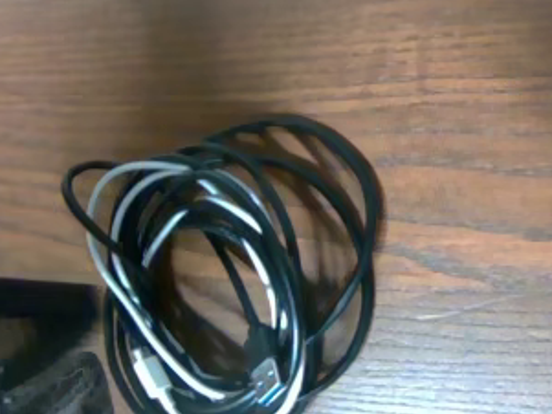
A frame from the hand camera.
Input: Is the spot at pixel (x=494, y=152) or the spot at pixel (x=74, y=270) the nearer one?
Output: The spot at pixel (x=494, y=152), I think.
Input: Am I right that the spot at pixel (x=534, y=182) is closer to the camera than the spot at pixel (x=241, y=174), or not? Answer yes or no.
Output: Yes
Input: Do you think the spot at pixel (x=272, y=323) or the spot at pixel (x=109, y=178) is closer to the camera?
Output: The spot at pixel (x=272, y=323) is in front.
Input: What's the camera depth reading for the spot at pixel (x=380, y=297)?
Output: Roughly 25.8 centimeters from the viewpoint.
